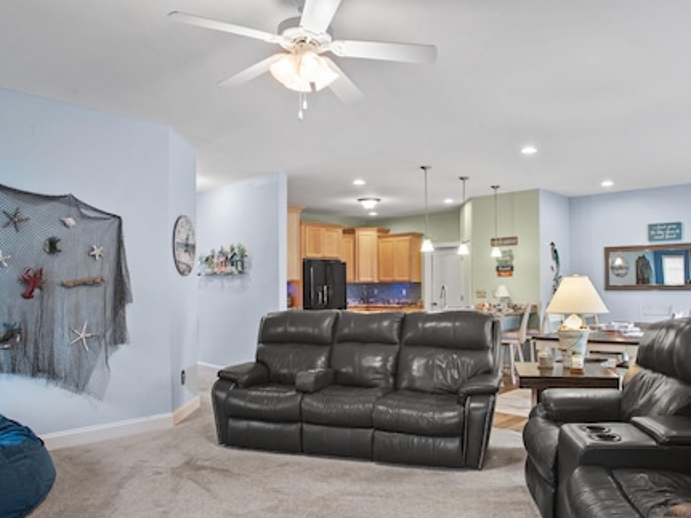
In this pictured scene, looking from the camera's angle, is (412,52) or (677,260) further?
(677,260)

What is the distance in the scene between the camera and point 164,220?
16.8ft

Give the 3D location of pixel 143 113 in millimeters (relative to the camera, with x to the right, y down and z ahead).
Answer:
(-1674, -1216, 4700)

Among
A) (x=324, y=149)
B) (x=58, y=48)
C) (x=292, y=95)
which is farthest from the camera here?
(x=324, y=149)

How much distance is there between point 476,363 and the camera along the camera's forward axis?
4.02m

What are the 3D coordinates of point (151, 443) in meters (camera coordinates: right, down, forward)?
(-1.53, 1.47, 4.42)

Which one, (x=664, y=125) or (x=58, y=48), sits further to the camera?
(x=664, y=125)

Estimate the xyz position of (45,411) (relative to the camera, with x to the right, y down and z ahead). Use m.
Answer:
(-2.26, 1.16, 4.28)

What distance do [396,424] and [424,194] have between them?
5371mm

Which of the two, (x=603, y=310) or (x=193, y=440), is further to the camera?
(x=193, y=440)

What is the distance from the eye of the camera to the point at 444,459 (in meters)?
3.52

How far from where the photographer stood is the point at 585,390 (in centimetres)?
312

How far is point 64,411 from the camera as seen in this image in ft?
14.3

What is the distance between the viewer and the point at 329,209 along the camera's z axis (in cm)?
1024

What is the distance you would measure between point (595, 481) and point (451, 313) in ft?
7.43

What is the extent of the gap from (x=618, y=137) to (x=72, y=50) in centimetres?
460

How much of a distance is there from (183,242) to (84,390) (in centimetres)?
164

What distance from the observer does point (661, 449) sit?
2225mm

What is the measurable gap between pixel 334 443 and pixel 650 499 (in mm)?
2344

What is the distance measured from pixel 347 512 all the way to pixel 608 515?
1.52 meters

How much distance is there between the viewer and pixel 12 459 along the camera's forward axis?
3.15 m

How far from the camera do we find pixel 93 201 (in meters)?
4.67

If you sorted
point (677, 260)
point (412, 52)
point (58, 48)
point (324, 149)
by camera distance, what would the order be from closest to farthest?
point (412, 52), point (58, 48), point (324, 149), point (677, 260)
